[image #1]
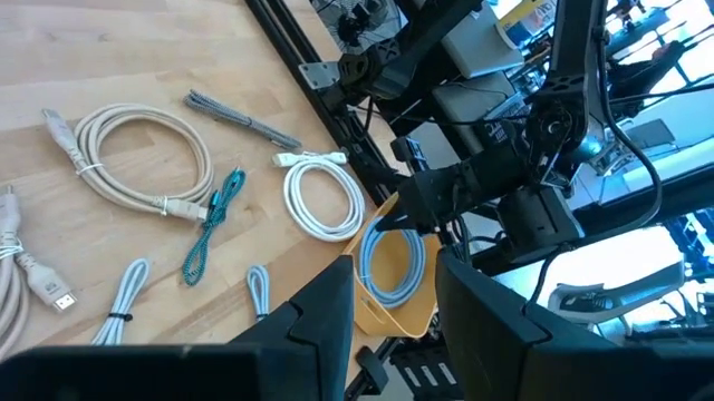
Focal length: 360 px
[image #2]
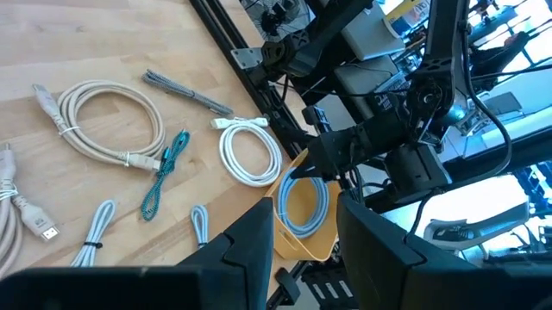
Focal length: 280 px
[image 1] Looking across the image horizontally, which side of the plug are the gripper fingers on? Right.
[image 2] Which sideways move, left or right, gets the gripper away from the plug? Right.
